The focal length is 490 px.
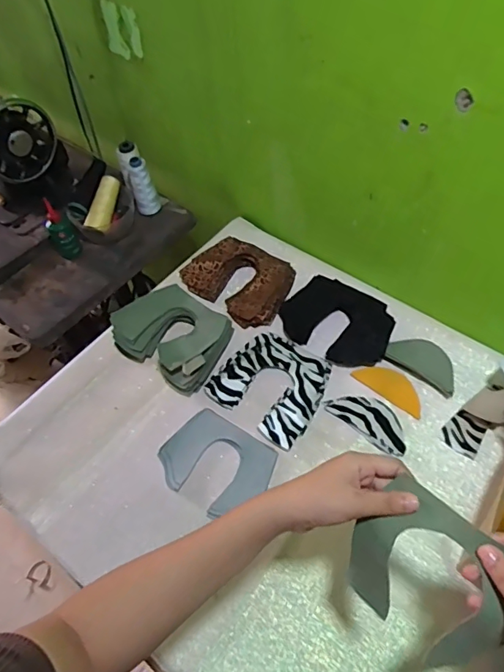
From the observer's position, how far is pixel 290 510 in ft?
1.322

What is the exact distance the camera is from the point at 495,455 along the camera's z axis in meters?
0.628

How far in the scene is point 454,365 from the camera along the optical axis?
0.710m

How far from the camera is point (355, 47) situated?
0.552 m

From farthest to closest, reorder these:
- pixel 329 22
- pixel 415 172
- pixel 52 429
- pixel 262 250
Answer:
pixel 262 250
pixel 52 429
pixel 415 172
pixel 329 22

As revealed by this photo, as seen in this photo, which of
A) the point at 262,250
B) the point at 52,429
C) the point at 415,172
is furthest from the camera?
the point at 262,250

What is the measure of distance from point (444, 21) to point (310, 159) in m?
0.276

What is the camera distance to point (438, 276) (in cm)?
67.8

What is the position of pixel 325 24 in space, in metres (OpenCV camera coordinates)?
(0.084, -0.359, 0.558)

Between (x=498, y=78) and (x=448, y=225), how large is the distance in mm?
185

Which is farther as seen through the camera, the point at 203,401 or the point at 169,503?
the point at 203,401

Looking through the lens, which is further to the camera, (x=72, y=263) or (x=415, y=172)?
(x=72, y=263)

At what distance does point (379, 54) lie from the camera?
54.0 cm

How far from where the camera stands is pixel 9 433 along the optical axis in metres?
0.698

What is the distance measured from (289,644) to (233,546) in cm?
21.8

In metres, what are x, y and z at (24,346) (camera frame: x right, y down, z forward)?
(-0.726, 0.034, 1.549)

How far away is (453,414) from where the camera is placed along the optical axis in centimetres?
66.5

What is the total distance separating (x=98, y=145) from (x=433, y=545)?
0.987 metres

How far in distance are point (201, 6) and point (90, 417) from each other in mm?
590

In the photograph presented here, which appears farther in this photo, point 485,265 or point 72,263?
point 72,263

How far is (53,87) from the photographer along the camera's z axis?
1.021 m

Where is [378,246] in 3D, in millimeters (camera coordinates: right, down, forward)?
(193, -135, 737)

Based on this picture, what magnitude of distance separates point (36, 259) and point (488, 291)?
2.495 ft
